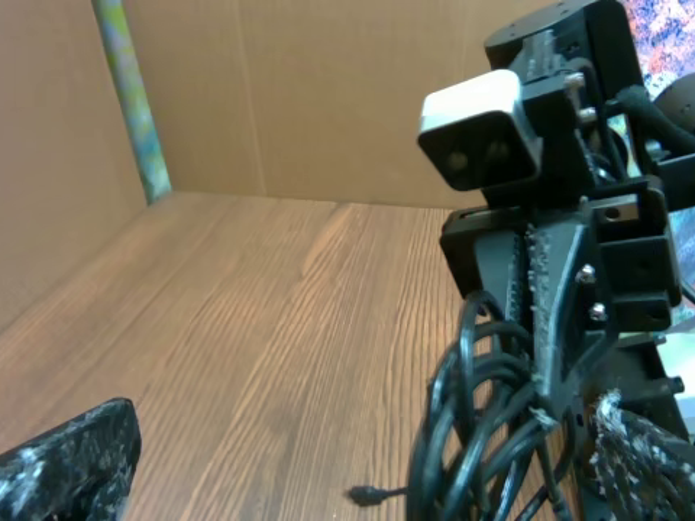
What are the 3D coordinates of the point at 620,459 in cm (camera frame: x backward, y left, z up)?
(-8.4, -5.1, -3.7)

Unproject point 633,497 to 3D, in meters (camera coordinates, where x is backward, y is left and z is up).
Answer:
(-0.081, -0.051, -0.043)

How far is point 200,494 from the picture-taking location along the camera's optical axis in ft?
1.52

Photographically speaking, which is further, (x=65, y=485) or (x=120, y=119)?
(x=120, y=119)

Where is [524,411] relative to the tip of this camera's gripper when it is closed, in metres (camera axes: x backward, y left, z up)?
(-0.061, -0.055, -0.017)

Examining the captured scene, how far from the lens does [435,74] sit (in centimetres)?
78.1

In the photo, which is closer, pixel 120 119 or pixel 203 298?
pixel 203 298

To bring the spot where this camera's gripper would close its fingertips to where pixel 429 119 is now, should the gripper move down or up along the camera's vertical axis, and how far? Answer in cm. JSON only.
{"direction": "up", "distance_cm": 9.1}

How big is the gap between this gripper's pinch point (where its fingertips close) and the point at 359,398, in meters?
0.47

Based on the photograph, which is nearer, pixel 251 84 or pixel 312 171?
pixel 251 84

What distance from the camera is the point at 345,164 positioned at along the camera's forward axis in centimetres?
90.8

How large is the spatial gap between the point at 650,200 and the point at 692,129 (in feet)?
0.25

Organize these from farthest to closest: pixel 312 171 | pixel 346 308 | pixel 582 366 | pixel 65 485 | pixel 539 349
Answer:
1. pixel 312 171
2. pixel 346 308
3. pixel 582 366
4. pixel 539 349
5. pixel 65 485

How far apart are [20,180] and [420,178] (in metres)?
0.63

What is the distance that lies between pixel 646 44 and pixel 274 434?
0.79 meters

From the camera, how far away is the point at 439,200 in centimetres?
90.6

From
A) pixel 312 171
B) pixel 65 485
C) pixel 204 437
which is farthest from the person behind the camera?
pixel 312 171

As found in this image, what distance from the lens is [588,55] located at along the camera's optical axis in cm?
23.3

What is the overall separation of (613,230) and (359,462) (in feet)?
1.22

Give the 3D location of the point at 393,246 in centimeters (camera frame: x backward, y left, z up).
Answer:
(-81.1, -8.0, 2.4)

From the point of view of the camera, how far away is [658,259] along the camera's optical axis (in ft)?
0.64

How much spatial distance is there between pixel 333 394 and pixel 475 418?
1.453 feet

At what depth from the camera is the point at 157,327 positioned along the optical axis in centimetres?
66.8

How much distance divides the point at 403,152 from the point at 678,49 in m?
0.47

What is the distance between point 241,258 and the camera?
801mm

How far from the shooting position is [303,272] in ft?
2.50

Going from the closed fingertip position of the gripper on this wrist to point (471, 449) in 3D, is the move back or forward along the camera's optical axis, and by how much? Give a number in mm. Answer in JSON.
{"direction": "forward", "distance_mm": 28}
